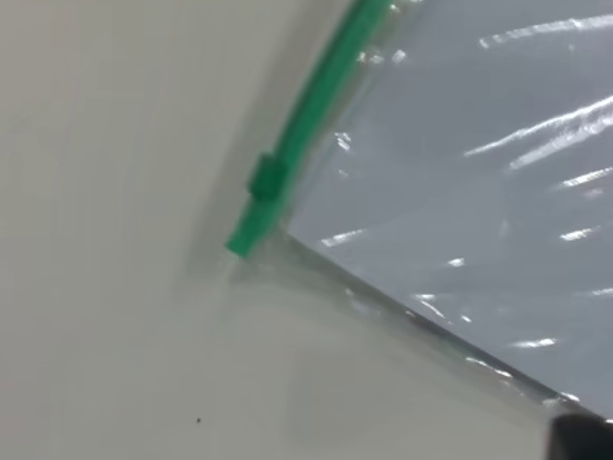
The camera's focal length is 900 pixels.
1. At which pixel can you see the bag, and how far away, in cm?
599,174, 26.4 cm
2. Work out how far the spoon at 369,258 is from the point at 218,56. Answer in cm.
Not in view.
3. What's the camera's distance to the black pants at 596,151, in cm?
Can't see any black pants.
